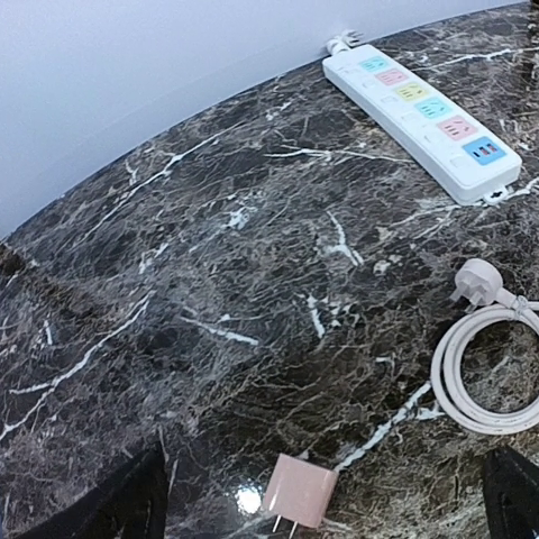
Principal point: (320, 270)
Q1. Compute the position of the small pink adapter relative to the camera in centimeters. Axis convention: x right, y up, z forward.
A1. -1.4, -14.6, 22.4

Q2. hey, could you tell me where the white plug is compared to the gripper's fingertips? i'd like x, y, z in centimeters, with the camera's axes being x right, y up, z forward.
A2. 11.2, 4.9, 18.2

